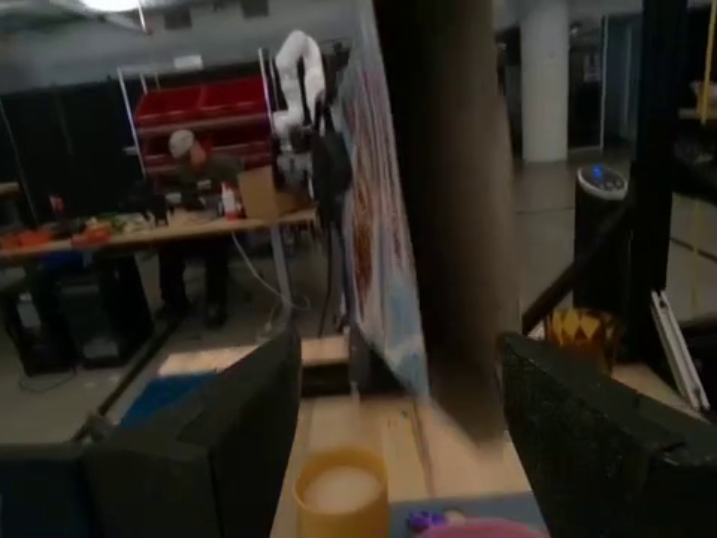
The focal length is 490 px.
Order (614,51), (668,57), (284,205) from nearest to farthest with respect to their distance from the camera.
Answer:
1. (668,57)
2. (284,205)
3. (614,51)

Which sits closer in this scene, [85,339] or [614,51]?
[85,339]

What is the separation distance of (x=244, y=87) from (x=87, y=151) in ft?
4.76

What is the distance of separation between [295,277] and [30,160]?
2536 millimetres

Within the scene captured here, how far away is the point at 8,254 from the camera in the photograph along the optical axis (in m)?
2.86

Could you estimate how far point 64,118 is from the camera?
4131 millimetres

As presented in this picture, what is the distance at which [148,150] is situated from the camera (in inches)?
164.11

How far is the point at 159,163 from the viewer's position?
416.6 cm

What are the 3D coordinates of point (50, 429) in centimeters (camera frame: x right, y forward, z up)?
(-149.4, 232.8, -77.8)

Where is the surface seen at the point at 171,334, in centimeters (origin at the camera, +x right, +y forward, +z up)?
(-124.6, 321.7, -43.2)

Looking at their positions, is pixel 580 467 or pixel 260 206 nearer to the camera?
pixel 580 467

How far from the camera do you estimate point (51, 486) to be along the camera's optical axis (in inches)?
1.35

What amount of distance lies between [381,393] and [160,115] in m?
4.23

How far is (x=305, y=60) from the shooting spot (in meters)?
2.38

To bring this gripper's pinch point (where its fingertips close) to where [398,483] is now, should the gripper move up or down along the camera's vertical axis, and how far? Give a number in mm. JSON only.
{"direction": "down", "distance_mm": 215}

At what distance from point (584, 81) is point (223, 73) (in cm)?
376.1

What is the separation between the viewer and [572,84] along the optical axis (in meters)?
5.19

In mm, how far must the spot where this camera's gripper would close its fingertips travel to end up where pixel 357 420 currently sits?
566

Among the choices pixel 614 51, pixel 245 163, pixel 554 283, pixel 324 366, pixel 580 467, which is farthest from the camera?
pixel 614 51

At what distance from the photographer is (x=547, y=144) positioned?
5290mm

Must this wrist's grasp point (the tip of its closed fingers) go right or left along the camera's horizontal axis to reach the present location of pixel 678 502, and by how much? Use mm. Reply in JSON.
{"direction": "right", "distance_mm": 26}

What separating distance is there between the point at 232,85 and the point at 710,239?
13.192 feet

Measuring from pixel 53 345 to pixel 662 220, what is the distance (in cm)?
315.8

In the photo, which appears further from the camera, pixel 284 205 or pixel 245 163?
pixel 245 163

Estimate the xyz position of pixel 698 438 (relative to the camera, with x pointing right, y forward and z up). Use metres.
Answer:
(0.044, 0.061, -0.022)

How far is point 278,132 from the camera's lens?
257.0 centimetres

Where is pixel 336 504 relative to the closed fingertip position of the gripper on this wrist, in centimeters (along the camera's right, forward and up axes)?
(-2.9, 27.5, -16.8)
